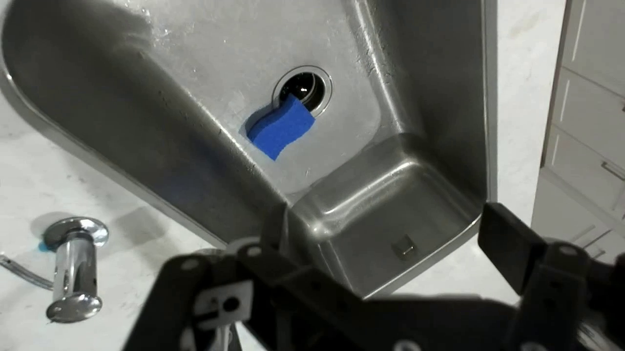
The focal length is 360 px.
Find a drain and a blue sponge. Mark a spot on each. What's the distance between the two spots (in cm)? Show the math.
Drain: at (306, 83), depth: about 64.3 cm
Blue sponge: at (285, 123), depth: about 64.3 cm
Offset in the image plane: about 8.2 cm
Depth offset = 64.3 - 64.3 = 0.0 cm
Distance = sqrt(offset in the image plane^2 + depth offset^2) = sqrt(8.2^2 + 0.0^2) = 8.2 cm
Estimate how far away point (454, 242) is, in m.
0.78
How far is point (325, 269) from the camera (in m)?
0.82
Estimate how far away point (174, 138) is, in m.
0.50
